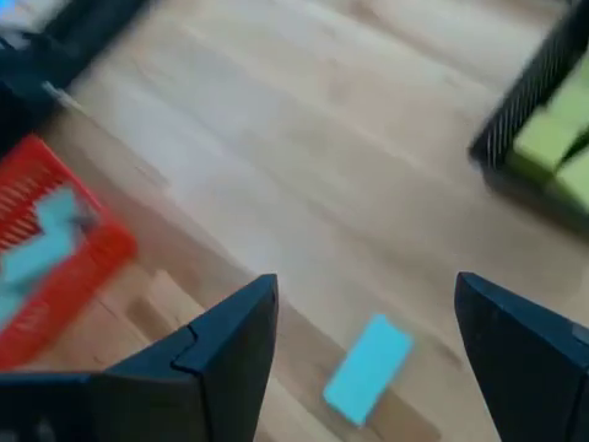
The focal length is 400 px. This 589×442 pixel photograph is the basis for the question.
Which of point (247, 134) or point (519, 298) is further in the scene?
point (247, 134)

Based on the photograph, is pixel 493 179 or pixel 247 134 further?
pixel 247 134

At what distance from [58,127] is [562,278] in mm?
459

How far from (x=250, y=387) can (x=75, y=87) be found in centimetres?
43.8

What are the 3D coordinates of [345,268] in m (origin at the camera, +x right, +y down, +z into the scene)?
(0.037, 0.034, 0.283)

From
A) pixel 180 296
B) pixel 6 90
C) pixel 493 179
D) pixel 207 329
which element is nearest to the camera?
pixel 207 329

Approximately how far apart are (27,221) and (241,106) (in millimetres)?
205

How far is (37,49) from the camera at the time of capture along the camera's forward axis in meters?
0.419

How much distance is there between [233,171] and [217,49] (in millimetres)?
134

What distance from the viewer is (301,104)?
1.112ft

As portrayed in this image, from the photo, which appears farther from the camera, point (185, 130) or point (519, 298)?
point (185, 130)

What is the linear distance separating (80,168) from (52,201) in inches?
2.39

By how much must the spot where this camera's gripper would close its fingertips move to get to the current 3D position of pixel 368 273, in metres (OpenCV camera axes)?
(0.031, 0.018, 0.169)

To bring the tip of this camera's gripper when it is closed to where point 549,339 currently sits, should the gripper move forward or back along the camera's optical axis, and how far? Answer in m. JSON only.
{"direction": "back", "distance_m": 0.044}

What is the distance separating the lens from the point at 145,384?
0.157 feet

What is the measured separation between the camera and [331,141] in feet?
1.047

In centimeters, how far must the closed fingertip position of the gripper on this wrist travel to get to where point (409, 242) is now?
17.8

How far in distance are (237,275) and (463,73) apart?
23.8cm

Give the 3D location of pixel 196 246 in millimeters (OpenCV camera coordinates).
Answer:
(-76, 20, 324)

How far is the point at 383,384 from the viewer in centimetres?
24.0

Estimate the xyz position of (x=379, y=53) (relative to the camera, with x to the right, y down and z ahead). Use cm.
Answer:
(7.3, -14.3, 33.3)

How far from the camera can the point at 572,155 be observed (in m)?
0.250

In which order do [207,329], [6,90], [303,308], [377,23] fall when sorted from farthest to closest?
[6,90]
[377,23]
[303,308]
[207,329]

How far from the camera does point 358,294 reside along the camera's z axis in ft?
0.899

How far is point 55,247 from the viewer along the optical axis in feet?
1.049

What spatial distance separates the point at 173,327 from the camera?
307 millimetres

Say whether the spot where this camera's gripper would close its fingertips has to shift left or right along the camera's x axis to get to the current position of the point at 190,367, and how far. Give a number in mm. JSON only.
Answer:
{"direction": "left", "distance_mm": 37}
